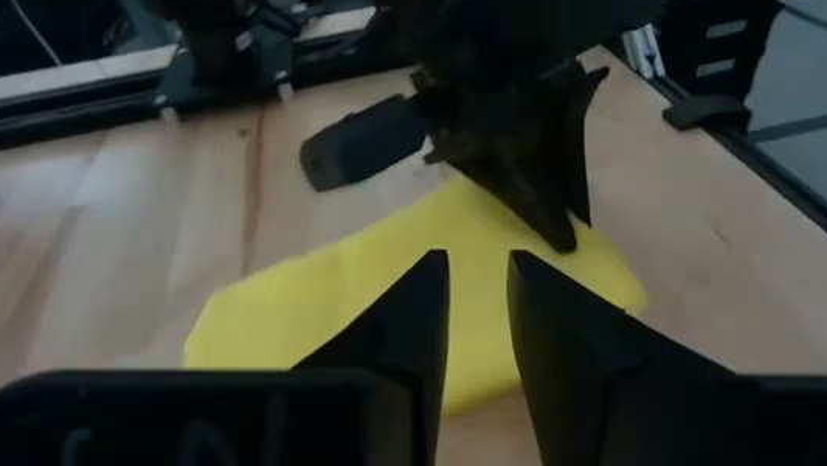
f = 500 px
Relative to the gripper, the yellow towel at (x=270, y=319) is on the left.
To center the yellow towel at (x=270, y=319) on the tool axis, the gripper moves 9.5 centimeters left and 8.9 centimeters down.
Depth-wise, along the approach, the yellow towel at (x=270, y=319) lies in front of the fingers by 11.5 centimeters.
